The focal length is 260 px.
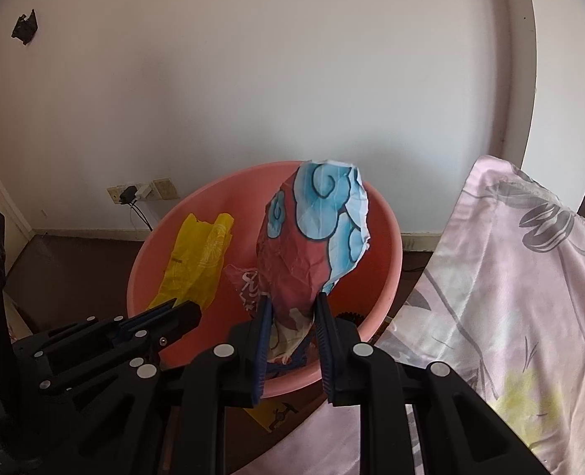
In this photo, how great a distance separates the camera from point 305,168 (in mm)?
120

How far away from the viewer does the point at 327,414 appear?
0.12 metres

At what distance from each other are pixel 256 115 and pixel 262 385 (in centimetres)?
61.1

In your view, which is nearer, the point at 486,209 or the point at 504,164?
the point at 486,209

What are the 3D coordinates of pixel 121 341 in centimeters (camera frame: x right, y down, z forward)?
(-9.5, 5.8, 11.1)

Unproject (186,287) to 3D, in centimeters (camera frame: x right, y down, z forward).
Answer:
(-7.4, 3.5, 16.7)

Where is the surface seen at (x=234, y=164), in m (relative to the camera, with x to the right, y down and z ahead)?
(-0.166, -0.208, 0.699)

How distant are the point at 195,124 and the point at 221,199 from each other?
1.562 feet

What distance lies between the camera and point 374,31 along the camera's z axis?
364mm

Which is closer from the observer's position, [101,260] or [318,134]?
[318,134]

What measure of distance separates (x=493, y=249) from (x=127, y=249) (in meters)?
1.43

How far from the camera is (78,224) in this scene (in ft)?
4.16

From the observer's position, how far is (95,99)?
585 mm

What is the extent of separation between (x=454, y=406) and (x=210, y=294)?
16.3cm

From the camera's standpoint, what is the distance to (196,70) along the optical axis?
0.50m

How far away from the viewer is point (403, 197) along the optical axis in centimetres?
64.5

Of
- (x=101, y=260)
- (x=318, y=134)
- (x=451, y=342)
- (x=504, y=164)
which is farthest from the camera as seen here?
(x=101, y=260)

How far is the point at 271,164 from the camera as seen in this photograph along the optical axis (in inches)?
10.39

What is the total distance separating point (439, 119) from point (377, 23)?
9.87 inches

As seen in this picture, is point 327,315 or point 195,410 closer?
point 195,410

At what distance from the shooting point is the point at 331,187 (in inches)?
4.54

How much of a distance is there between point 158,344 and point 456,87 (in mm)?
629

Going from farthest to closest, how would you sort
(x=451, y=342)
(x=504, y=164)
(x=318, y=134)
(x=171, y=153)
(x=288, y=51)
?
(x=171, y=153) > (x=318, y=134) > (x=288, y=51) > (x=504, y=164) > (x=451, y=342)
